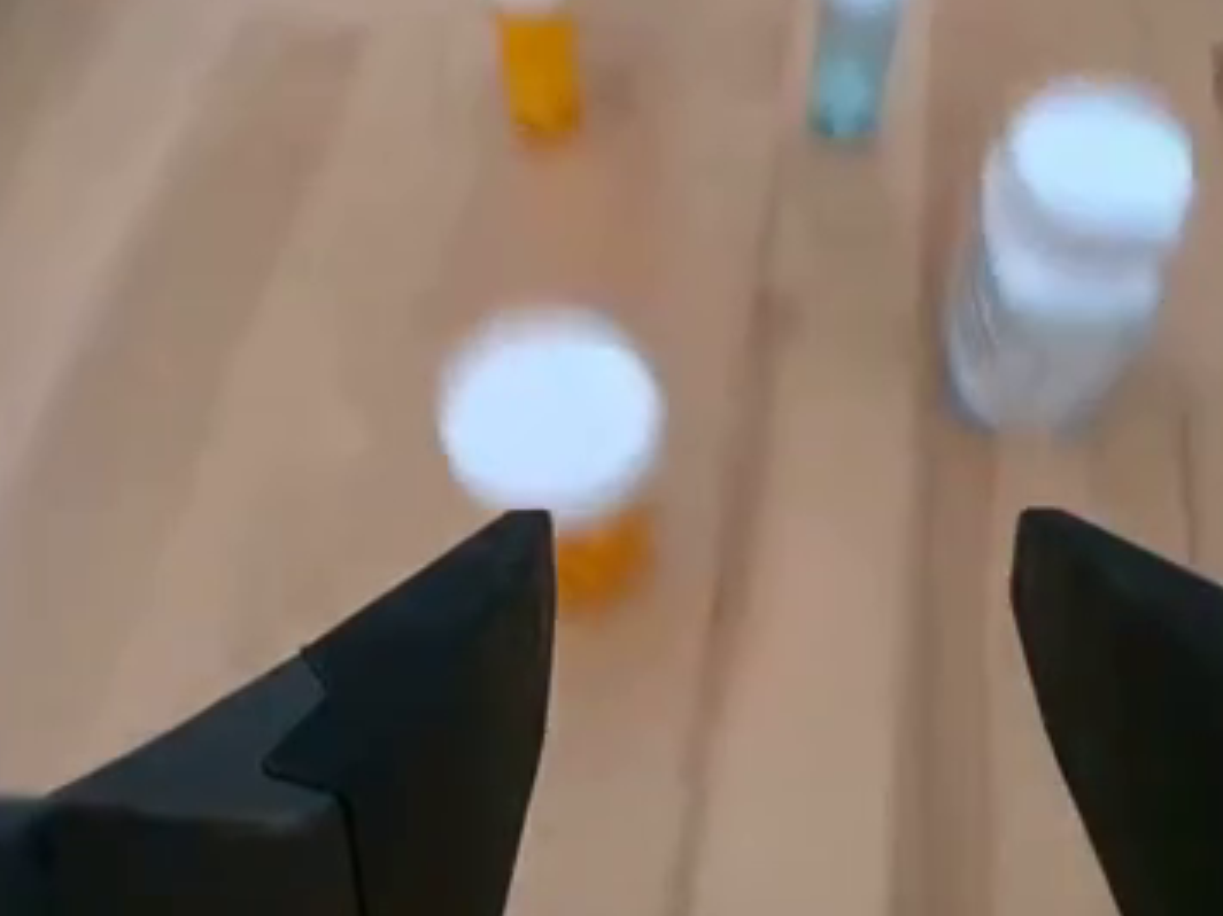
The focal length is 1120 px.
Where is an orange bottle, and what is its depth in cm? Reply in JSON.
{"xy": [556, 439], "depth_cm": 22.3}
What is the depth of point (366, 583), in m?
0.277
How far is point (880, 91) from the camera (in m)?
0.340
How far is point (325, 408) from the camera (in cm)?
30.2
